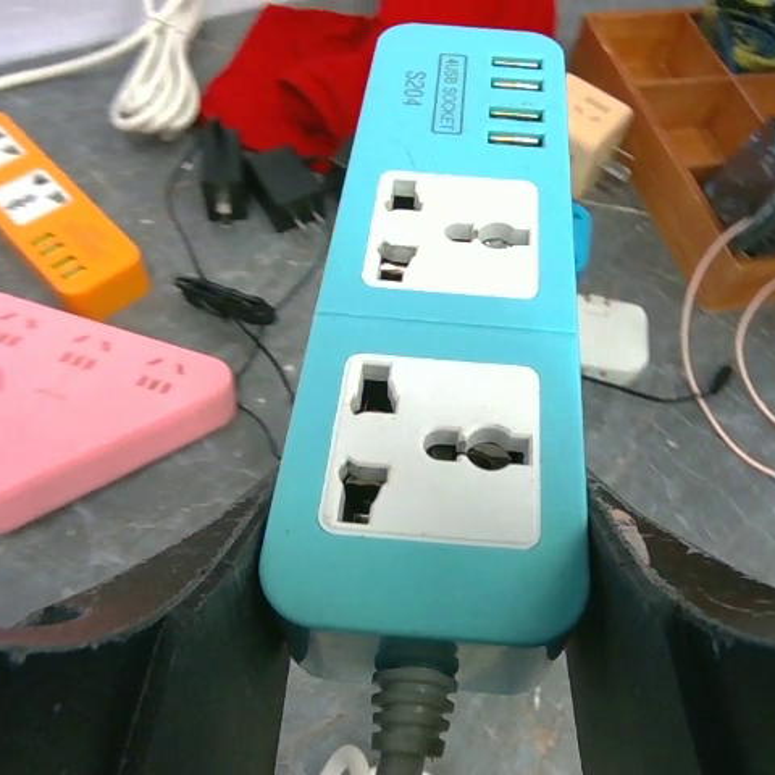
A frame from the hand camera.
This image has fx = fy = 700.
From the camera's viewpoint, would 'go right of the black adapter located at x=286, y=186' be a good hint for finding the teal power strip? Yes
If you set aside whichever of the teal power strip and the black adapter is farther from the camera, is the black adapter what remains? No
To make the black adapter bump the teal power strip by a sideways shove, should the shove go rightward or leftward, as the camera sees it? Rightward
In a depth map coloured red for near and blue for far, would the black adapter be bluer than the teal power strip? Yes
